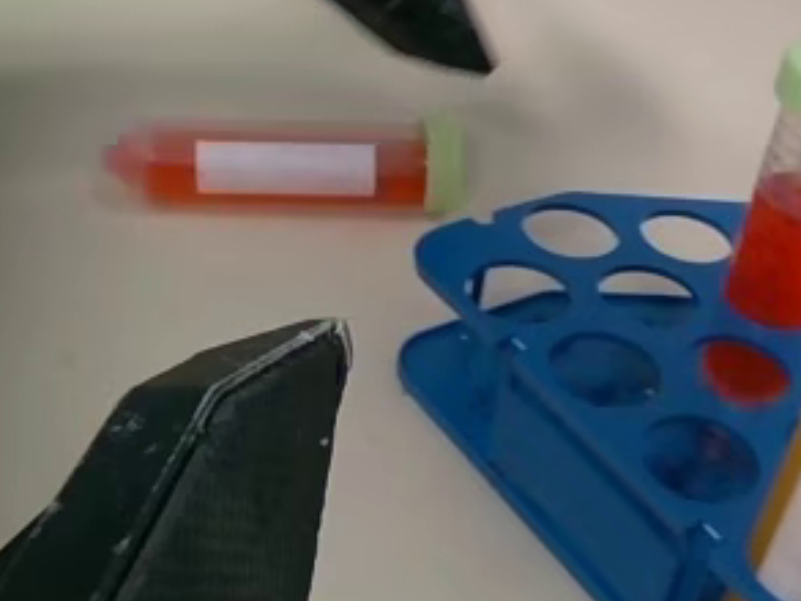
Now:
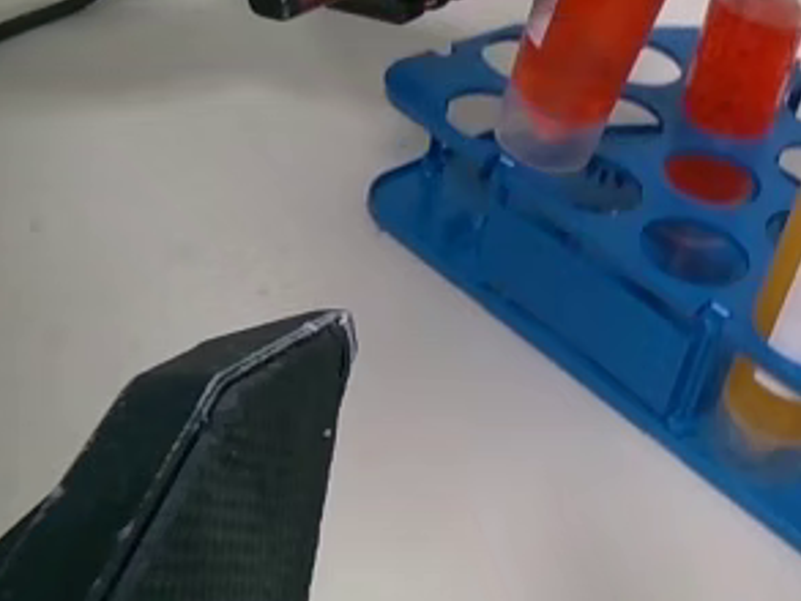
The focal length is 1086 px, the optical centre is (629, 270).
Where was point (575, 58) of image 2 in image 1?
moved
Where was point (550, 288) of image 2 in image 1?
[552, 480]
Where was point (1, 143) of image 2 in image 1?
[57, 275]
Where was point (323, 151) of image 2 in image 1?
[365, 305]
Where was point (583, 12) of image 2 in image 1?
moved
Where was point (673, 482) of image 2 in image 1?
out of view
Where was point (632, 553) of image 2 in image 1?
out of view
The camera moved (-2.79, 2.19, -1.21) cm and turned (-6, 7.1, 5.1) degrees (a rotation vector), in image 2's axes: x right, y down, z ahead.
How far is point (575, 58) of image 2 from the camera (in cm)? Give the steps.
Match in image 1: it moved, so can't triangulate
Estimated depth ≈ 25.0 cm
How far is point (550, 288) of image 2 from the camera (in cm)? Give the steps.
Match in image 1: (552, 480)
Lens distortion: small
With the camera's turn undone = (552, 480) rotated by (6, -7.1, -5.1) degrees = (431, 378)
Shift in x = 431 - 550 = -119 px
Pixels from centre = 431 - 629 = -198 px
Depth = (focal length * move right - pixels from centre * move ahead) / shift = (1086 * (-2.79) - (-198) * (-1.21)) / (-119) = (-3029.94 - 239.58) / (-119) = -3269.52 / (-119) = 27.5 cm
